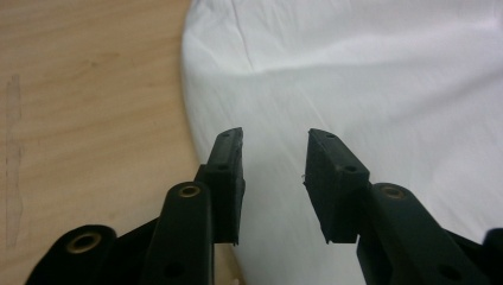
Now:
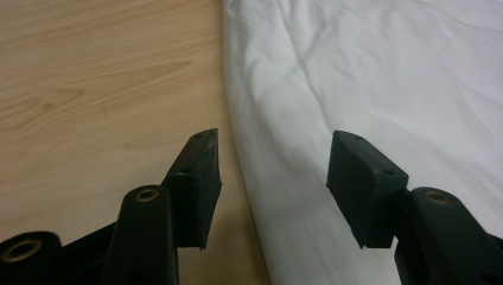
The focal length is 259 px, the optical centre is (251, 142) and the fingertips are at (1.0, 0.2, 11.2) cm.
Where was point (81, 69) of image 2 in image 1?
[116, 41]
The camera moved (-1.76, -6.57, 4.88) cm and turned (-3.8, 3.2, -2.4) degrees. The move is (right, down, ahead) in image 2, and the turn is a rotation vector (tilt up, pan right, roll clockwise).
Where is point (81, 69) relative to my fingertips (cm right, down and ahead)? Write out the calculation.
Match in image 1: (116, 41)
Lens distortion: small
Without the rotation = (116, 41) rotated by (3.8, -3.2, 2.4) degrees = (98, 11)
Disparity in y = 11 - 69 = -58 px
Pixels from centre = 11 - 142 = -131 px
Depth = (focal length * move down - pixels from centre * move ahead) / disparity = (259 * (-6.57) - (-131) * 4.88) / (-58) = (-1701.63 - (-639.28)) / (-58) = -1062.35 / (-58) = 18.3 cm
Right of the camera ≈ -12.2 cm
Down from the camera ≈ -5.2 cm
From the fingertips = (right, down, depth) - fingertips = (-12.2, -5.2, 18.3) - (1.0, 0.2, 11.2) = (-13.2, -5.4, 7.1) cm
Would closing now pinch that exact spot? no
